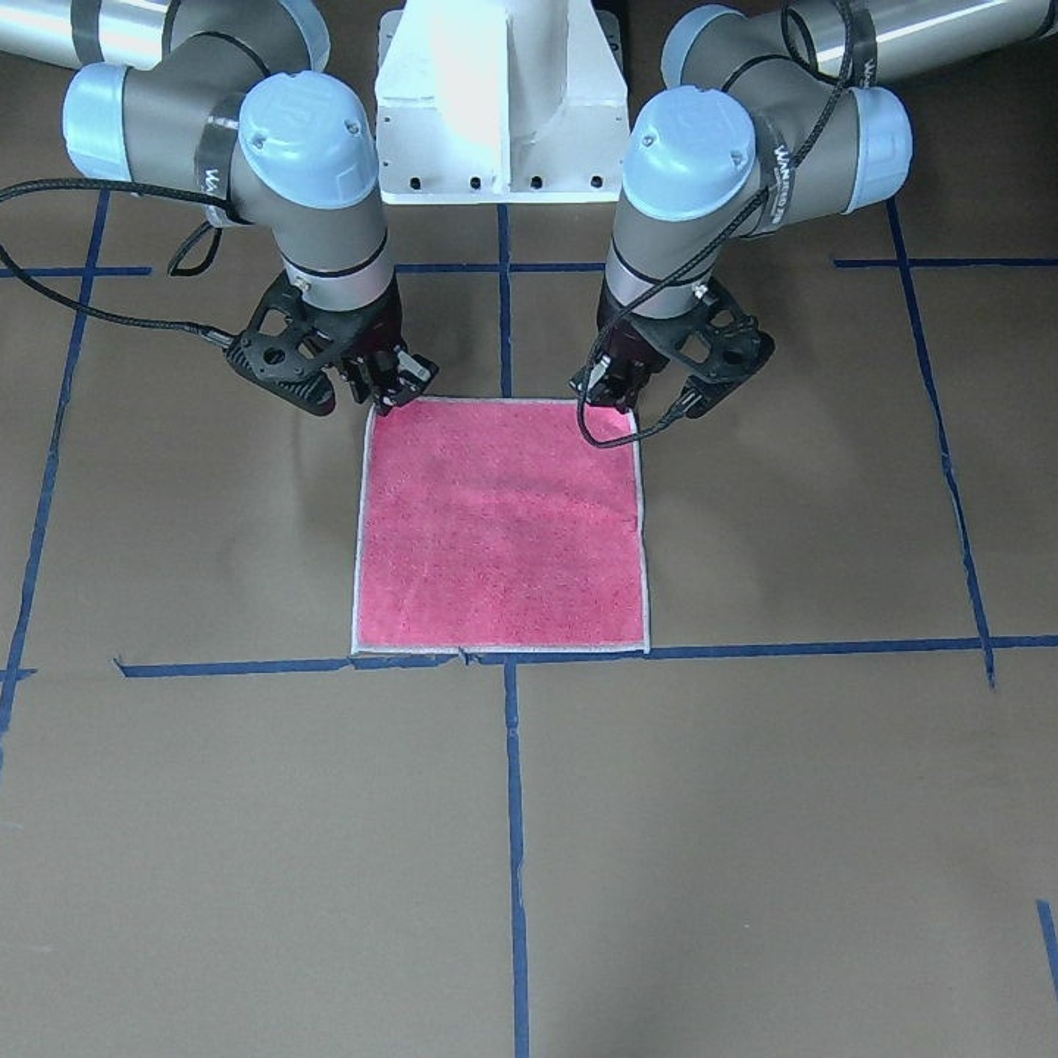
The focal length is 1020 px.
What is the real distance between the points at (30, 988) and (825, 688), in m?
0.632
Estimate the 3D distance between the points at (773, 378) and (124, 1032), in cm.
74.5
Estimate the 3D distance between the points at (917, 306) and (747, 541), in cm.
31.7
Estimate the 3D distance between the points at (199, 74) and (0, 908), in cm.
59.9
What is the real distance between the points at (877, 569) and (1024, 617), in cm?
13.0
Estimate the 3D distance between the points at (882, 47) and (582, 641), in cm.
50.4
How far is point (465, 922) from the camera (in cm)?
75.1
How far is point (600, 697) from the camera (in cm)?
82.1
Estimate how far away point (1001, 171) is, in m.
1.072
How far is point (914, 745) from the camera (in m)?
0.816
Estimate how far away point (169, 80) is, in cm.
62.8
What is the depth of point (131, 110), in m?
0.616
